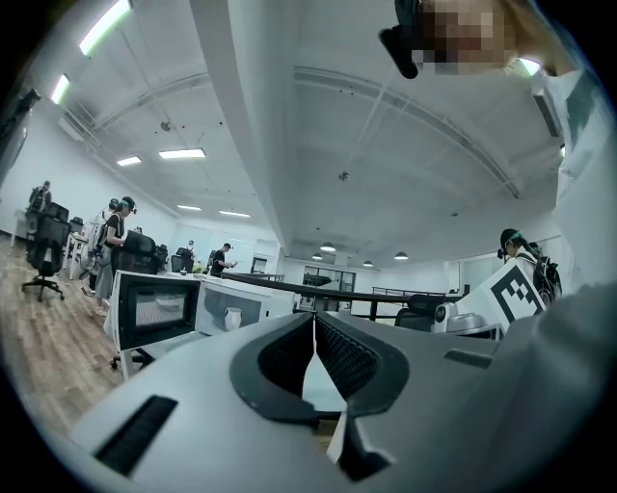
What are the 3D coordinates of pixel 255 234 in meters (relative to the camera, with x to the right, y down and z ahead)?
(-2.107, -0.357, 5.502)

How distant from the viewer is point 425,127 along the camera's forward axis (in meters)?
1.584

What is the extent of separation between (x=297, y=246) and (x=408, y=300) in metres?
5.514

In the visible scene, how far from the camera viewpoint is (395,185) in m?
3.086

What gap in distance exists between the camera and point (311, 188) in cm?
378.0

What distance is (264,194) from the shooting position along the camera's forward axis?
201.7cm

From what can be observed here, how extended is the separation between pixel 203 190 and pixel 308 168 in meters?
3.975

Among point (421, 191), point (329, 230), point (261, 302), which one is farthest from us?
point (329, 230)

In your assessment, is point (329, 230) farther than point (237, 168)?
Yes

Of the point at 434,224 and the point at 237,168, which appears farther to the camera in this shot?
the point at 434,224

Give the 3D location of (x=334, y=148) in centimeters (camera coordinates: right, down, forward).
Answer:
(46.8, -183.5, 250.4)

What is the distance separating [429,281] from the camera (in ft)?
15.422

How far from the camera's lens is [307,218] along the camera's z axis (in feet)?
16.866

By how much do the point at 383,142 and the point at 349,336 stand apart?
306.2cm

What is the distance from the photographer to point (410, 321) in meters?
1.001

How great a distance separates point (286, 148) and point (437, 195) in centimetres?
381.3

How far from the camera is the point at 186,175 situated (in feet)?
11.750

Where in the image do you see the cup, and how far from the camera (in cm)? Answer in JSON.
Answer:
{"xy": [232, 319], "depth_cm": 53.9}
